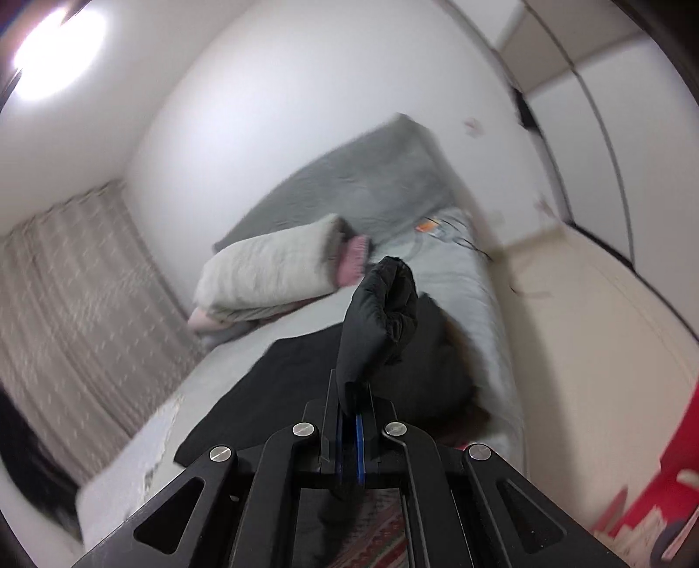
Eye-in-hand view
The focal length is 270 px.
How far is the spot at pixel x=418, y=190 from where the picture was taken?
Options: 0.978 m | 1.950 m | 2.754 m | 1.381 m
1.381 m
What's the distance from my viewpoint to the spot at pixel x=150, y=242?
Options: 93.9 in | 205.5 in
93.9 in
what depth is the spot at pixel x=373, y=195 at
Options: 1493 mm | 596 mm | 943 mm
1493 mm
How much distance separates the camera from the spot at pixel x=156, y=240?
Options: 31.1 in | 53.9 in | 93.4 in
93.4 in
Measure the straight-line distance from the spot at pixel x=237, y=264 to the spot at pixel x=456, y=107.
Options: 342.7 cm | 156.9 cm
156.9 cm
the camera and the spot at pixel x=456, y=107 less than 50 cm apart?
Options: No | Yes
No
